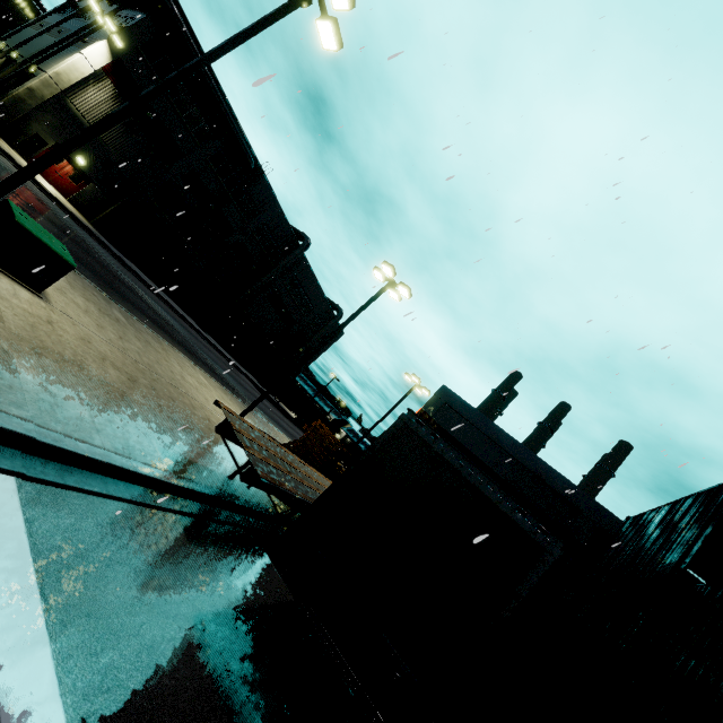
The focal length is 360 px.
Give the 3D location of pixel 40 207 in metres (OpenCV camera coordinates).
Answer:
(-15.95, -7.65, 17.94)

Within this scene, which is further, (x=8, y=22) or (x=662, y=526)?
(x=8, y=22)

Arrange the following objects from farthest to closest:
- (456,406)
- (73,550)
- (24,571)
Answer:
(456,406), (73,550), (24,571)

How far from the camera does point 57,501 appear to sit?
14.5ft

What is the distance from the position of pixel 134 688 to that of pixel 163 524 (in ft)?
8.89

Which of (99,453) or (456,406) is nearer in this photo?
(99,453)

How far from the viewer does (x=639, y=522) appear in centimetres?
1052

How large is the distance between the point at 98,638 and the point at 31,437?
248cm

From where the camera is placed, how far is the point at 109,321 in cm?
1131

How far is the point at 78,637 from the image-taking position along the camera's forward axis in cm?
338

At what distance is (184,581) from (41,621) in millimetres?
2263

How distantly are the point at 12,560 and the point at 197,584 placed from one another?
8.67ft

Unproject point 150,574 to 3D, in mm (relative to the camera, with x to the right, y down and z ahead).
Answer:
(-2793, 2823, 4793)

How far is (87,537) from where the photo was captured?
4.39m

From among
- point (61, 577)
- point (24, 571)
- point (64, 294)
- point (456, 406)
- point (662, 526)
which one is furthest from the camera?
point (456, 406)

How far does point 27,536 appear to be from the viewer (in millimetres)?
3721

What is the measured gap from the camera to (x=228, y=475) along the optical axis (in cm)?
959

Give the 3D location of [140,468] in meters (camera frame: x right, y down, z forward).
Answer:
(-3.68, 1.78, 6.03)

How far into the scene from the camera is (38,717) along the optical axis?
2672 mm

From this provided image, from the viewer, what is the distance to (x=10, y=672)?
2.74 m

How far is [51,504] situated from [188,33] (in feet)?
110

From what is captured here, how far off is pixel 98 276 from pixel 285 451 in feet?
45.4
